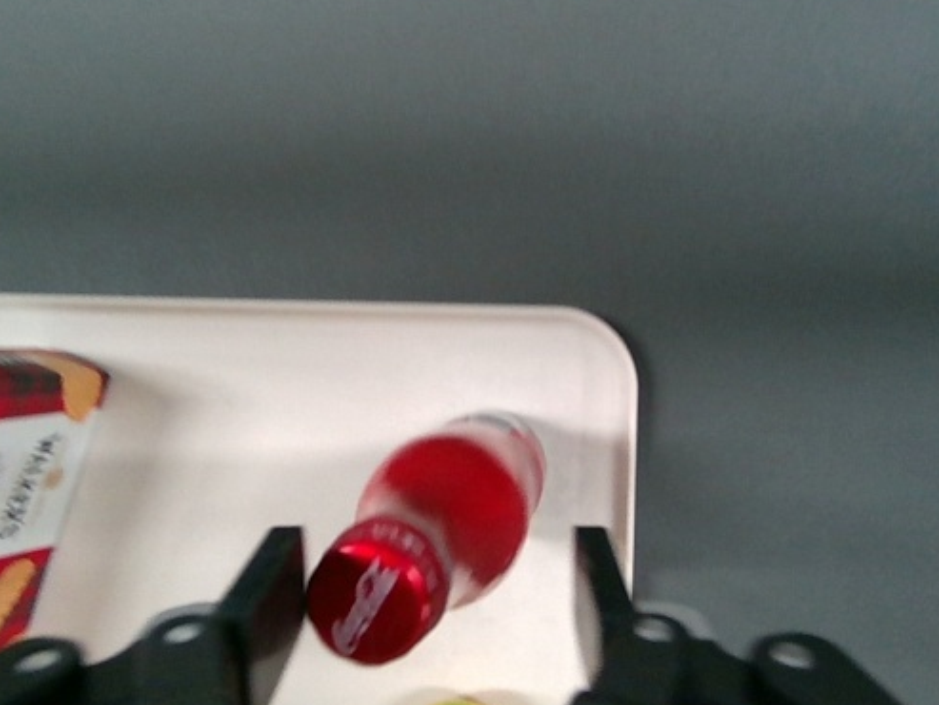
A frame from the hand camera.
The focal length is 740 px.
Question: Can you confirm the tray at (239, 402) lies to the right of the end effector? Reply YES or NO.
Answer: NO

Question: How much left-right adjustment before the fingers are lined up with the bottle at (452, 515), in m?
Answer: right by 0.004 m

Question: distance camera the tray at (239, 402)
(in m)
Answer: around 0.355 m

